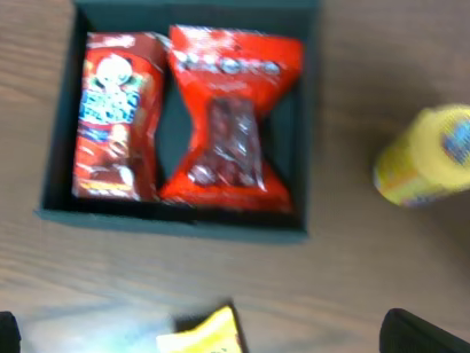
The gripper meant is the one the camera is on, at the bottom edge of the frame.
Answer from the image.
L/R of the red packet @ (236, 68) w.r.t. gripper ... Right.
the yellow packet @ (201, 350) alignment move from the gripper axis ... Right 0.005 metres, down 0.155 metres.
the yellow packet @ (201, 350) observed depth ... 0.293 metres.
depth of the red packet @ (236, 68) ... 0.308 metres.
